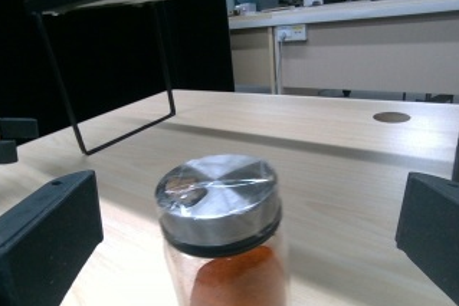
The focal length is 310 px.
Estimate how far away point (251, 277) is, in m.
0.139
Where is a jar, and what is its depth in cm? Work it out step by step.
Location: (219, 203)
Edges: (166, 252), (280, 240)
Span in the image = √((280 - 166)² + (252 - 240)²) = 115 px
Actual span ≈ 5.3 cm
Distance = focal length × actual span / span in the image = 310 × 5.3 / 115 = 14.3 cm
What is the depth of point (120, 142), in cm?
52.1
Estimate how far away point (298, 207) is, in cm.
29.4
